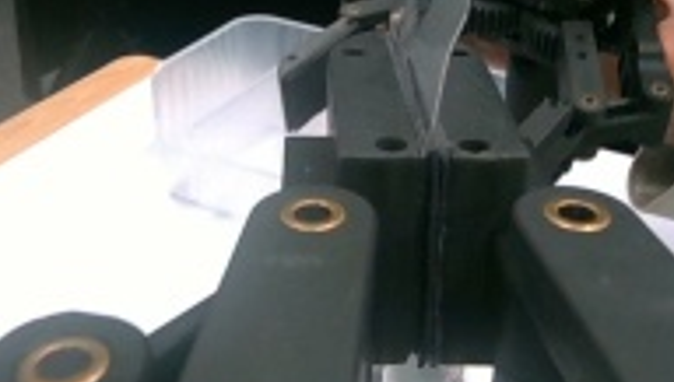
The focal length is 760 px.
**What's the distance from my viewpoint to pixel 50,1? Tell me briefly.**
Somewhere near 1.508 metres.

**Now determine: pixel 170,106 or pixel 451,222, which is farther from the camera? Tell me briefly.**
Pixel 170,106.

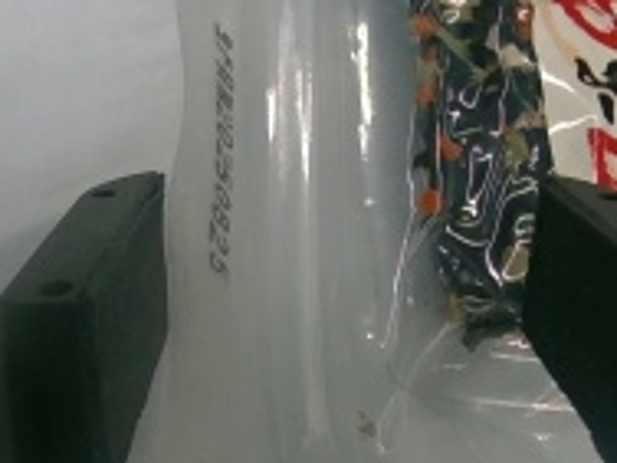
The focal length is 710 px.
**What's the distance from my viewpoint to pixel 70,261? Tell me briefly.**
Somewhere near 0.075 metres.

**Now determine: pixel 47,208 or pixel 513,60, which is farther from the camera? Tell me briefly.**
Pixel 513,60.

